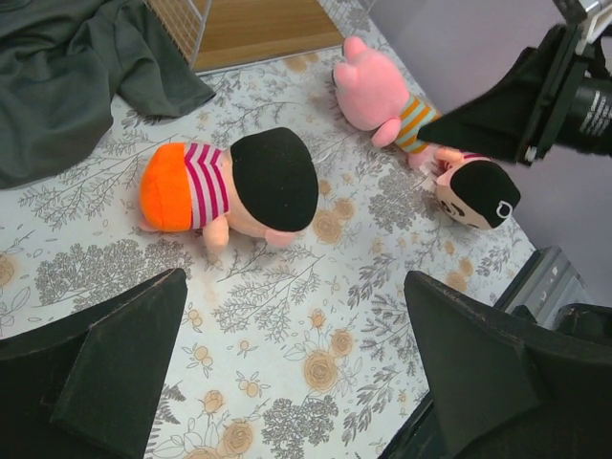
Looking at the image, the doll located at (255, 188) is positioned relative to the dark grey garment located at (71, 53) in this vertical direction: down.
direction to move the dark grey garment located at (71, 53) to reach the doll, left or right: right
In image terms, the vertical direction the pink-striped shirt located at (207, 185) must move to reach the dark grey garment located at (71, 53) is up.
